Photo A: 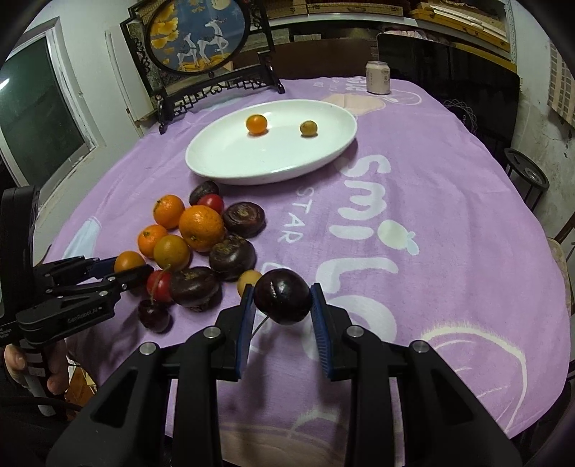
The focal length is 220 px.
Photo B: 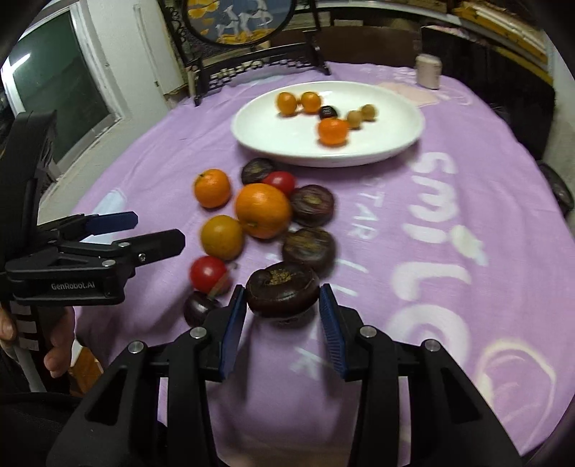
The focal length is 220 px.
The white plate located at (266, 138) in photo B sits 28 cm from the camera.
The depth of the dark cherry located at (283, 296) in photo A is 11 cm.
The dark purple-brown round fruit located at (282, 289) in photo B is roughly 4 cm across.
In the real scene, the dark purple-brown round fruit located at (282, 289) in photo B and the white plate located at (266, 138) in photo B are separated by 23 cm, point to point.
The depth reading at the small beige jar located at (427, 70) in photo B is 33 cm.
